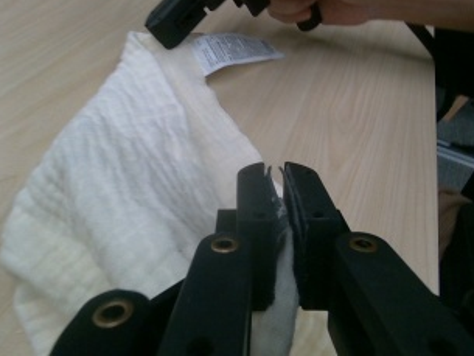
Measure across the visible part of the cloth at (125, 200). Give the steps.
True size: about 17.8 cm
Endpoints: (29, 336), (206, 86)
Apparent size = sqrt((206 - 29)^2 + (336 - 86)^2) = 306 px
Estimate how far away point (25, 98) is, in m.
0.220
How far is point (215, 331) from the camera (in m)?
0.050
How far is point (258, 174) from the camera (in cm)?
9.9
